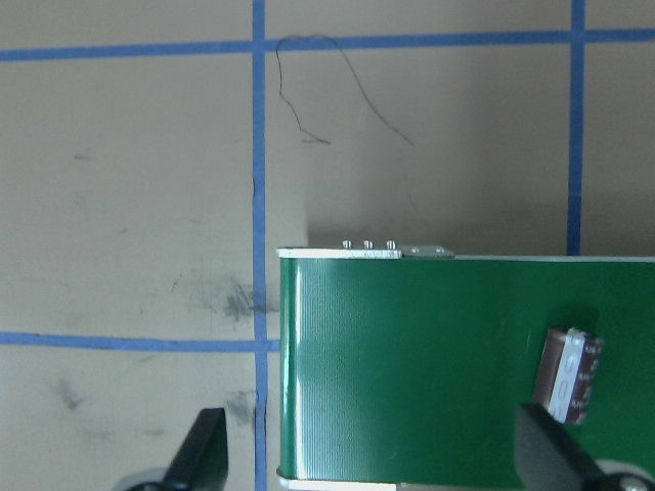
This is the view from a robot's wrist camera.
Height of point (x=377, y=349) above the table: 2.6 inches
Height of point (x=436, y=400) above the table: 2.6 inches
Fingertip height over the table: 8.6 inches
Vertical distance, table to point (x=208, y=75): 0.0 inches
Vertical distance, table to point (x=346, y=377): 2.6 inches
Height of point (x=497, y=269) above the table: 2.5 inches
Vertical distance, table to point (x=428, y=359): 2.5 inches
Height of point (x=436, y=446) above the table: 2.6 inches
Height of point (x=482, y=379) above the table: 2.5 inches
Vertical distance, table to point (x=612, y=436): 2.5 inches
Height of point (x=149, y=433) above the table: 0.0 inches
